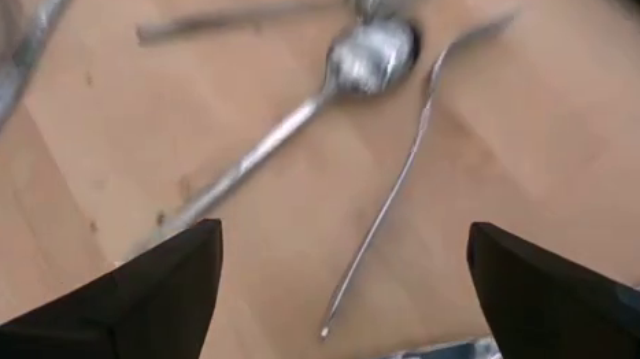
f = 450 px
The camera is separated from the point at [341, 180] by 223 millimeters.
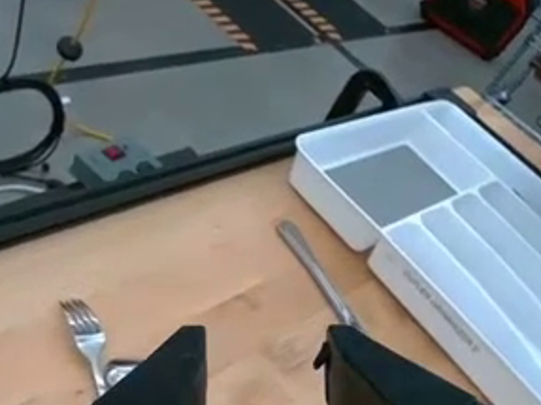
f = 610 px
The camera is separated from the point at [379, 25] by 3375 millimeters.
